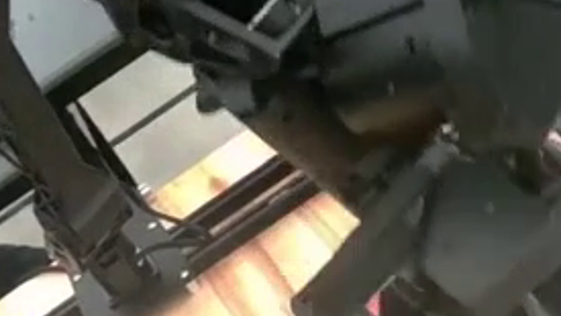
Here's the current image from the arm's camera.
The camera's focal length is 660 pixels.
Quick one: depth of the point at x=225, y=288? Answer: Approx. 66.2 centimeters
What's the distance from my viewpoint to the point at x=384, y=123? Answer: Approx. 26.4 centimeters
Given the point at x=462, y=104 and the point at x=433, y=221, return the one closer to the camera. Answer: The point at x=462, y=104
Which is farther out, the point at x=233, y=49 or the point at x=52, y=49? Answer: The point at x=52, y=49
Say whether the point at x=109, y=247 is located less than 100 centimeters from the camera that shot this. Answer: Yes
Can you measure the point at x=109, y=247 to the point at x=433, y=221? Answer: Approx. 42.1 centimeters
